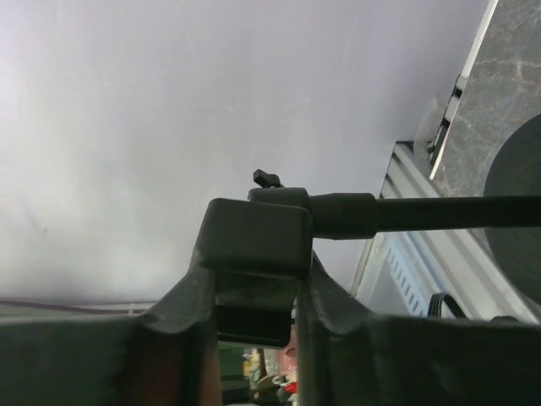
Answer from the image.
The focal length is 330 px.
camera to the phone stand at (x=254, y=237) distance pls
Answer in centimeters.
10.8 cm
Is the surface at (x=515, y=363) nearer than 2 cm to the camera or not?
no
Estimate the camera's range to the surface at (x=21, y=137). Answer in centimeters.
34.9 cm
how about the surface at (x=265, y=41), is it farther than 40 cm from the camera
no
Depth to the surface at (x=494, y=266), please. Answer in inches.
9.2 in
